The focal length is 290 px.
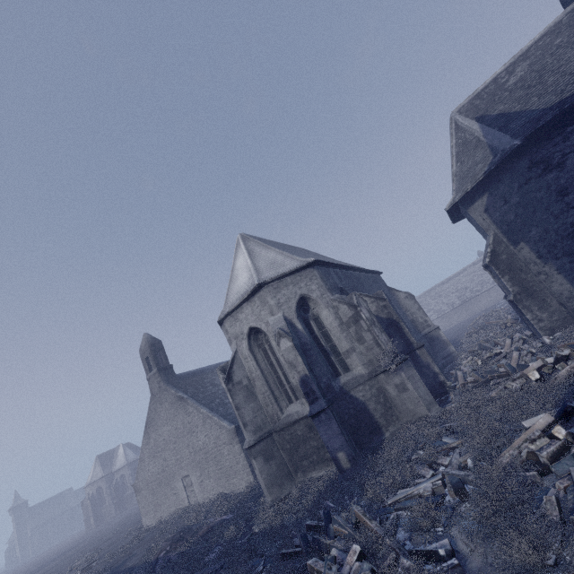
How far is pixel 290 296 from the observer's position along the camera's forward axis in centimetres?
1206

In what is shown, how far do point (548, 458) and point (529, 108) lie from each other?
13.2 metres

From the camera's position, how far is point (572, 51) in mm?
11422

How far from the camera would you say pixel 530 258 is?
12.4 m

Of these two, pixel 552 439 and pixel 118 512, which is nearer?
pixel 552 439

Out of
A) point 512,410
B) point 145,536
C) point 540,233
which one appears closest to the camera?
point 512,410

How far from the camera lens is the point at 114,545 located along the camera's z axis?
22.4 metres

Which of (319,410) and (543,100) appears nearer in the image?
(319,410)

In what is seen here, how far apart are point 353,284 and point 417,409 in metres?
7.13

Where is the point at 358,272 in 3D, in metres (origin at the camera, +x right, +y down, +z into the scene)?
(4.36, -0.91, 17.56)

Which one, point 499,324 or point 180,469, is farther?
point 499,324

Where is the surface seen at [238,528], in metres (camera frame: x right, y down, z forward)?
(-1.68, 8.31, 9.87)

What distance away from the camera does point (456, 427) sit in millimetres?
7953

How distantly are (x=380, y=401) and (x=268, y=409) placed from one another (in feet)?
14.4

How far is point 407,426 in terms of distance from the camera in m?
9.96

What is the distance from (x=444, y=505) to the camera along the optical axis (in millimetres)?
5438

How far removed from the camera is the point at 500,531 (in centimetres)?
384

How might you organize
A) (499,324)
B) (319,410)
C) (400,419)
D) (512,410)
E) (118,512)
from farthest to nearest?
(118,512)
(499,324)
(400,419)
(319,410)
(512,410)

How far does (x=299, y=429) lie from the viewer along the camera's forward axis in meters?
10.8

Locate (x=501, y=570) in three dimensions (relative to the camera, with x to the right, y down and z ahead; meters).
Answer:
(2.70, 3.56, 3.60)

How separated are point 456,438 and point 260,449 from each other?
6.76 metres

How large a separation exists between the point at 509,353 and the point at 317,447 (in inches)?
346

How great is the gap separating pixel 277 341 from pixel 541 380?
7.61 metres
